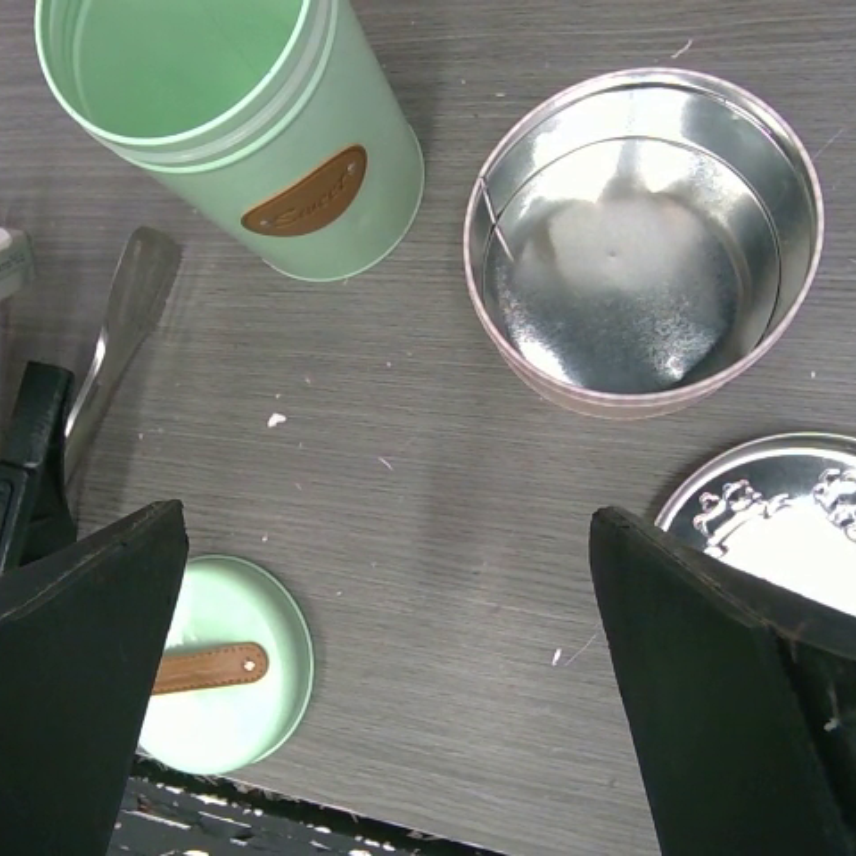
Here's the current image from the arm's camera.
Comparing the green canister with the green lid, the object farther away from the gripper's fingertips is the green lid.
In the camera's frame, moving the round metal tin seen at (835, 518) to where the green lid seen at (204, 732) is takes 28.6 cm left, 11.0 cm down and 4.0 cm forward.
